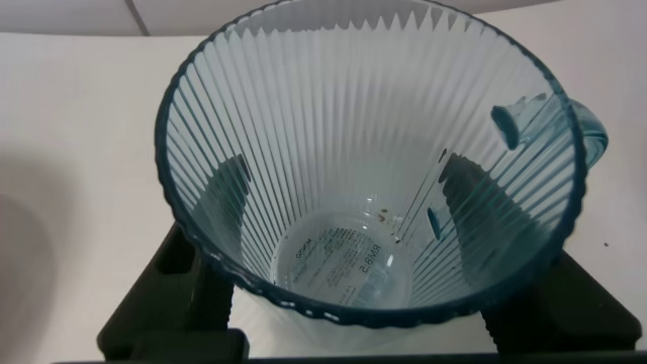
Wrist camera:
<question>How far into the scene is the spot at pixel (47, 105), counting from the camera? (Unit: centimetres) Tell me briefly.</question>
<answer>22.7 centimeters, roughly.</answer>
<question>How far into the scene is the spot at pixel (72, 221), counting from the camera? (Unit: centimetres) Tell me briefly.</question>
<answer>18.2 centimeters, roughly.</answer>
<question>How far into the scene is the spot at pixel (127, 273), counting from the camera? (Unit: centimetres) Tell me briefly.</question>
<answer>16.7 centimeters, roughly.</answer>
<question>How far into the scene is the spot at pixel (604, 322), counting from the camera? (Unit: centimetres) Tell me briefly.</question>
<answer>6.4 centimeters, roughly.</answer>
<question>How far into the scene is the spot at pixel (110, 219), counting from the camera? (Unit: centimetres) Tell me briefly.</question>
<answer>18.2 centimeters, roughly.</answer>
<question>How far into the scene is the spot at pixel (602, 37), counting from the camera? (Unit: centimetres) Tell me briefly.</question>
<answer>24.3 centimeters, roughly.</answer>
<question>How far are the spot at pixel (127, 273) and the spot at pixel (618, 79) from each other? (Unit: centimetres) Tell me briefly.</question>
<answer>roughly 33.1 centimeters</answer>
